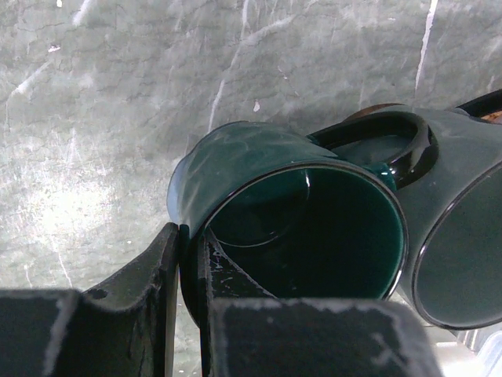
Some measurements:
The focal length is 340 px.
Along the approach axis only, how far from the fingertips to the glossy mauve-grey ceramic mug at column 463, row 237? Tell me briefly. -> 0.7 in more.
Which direction, left or right, aligns the end effector with the glossy mauve-grey ceramic mug at column 463, row 237? Tell me briefly. -> Hmm, right.
